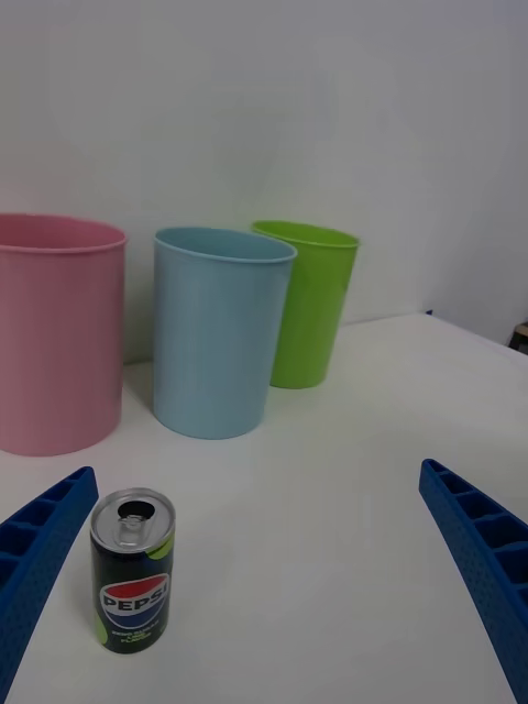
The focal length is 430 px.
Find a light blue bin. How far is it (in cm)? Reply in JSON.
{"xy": [216, 329], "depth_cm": 46.0}
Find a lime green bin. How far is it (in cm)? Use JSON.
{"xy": [307, 303], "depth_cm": 59.5}
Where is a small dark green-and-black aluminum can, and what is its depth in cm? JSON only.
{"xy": [133, 571], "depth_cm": 25.7}
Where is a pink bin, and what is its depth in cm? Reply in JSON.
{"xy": [54, 329], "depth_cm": 40.2}
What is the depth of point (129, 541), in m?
0.260
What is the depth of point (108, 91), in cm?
48.8
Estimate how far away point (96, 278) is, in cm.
40.5
